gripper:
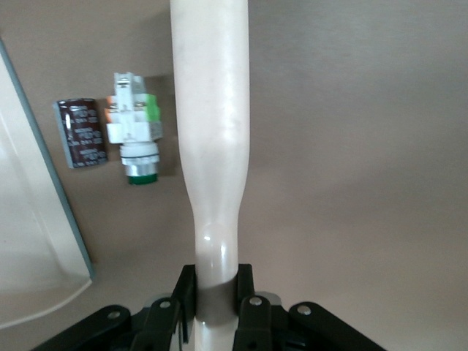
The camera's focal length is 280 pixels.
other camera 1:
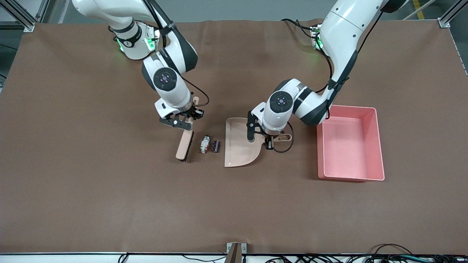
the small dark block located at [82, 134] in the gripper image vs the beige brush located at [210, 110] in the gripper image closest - The beige brush.
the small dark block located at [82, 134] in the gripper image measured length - 5.2 centimeters.
